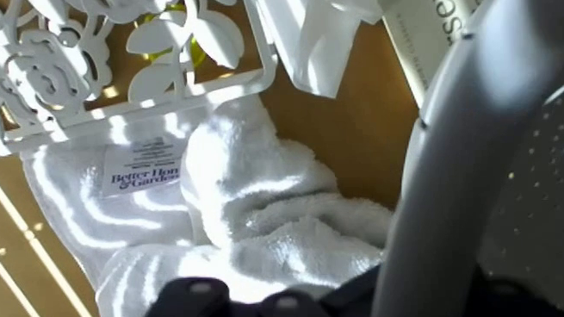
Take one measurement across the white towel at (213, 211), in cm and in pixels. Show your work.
Real size ~ 14.8 cm
Opposite edges: (68, 248), (335, 181)
Apparent size = sqrt((335 - 68)**2 + (248 - 181)**2) = 275 px
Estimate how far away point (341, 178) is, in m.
0.327
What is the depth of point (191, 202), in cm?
31.1
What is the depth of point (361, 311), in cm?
12.6
